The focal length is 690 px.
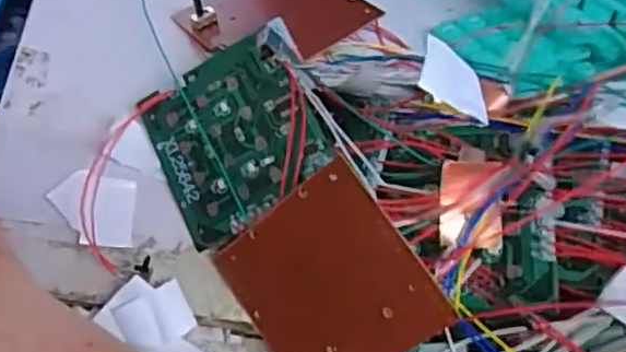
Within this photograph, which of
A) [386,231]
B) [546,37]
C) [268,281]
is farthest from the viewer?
[546,37]

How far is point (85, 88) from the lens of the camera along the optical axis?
307 mm

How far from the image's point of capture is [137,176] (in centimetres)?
29.2

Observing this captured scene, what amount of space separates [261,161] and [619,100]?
13.2 centimetres

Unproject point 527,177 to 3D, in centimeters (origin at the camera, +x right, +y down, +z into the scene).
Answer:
(7.3, 0.0, 24.7)

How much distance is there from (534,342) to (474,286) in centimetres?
2.6

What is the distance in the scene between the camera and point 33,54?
1.020 ft

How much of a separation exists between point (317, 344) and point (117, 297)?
78 millimetres

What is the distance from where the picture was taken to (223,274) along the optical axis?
0.28 metres

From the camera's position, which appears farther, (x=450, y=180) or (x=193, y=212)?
(x=193, y=212)

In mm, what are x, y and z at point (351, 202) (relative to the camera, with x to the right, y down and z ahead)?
(13, 9, 248)

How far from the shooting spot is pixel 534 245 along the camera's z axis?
253 mm

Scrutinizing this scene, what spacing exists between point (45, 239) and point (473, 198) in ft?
0.55

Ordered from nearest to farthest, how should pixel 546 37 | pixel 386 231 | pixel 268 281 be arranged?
pixel 386 231, pixel 268 281, pixel 546 37

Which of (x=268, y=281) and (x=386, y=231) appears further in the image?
(x=268, y=281)

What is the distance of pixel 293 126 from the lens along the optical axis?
0.917ft

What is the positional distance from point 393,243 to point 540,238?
2.05 inches

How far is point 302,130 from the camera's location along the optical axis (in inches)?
10.96

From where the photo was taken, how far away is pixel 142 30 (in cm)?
32.4

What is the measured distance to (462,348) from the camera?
10.19 inches

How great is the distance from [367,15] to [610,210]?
0.446ft

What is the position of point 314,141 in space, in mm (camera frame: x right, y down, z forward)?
(0, -14, 277)

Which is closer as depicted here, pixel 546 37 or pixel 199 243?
pixel 199 243
